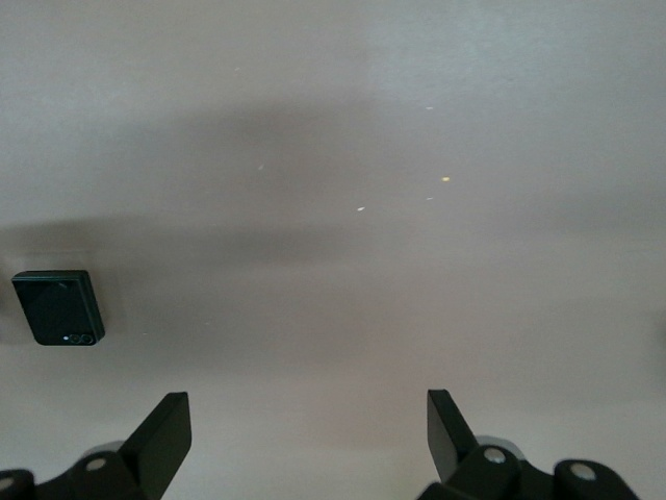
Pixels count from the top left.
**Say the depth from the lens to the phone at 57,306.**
Depth: 41.2cm.

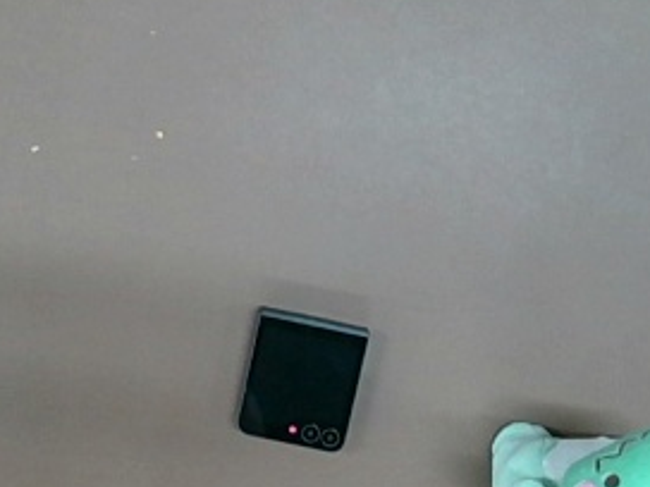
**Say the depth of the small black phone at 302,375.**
Depth: 58.8cm.

